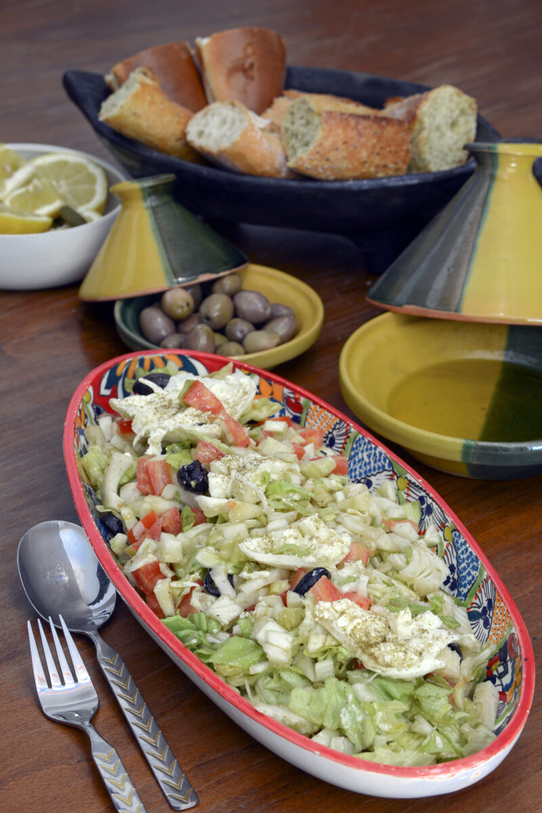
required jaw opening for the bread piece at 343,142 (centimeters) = 5.0
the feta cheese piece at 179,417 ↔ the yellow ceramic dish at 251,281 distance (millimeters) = 232
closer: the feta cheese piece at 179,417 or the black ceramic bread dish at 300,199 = feta cheese piece
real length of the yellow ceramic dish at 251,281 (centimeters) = 15.2
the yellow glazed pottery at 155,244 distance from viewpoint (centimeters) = 84.7
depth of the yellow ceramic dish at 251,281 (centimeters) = 88.8
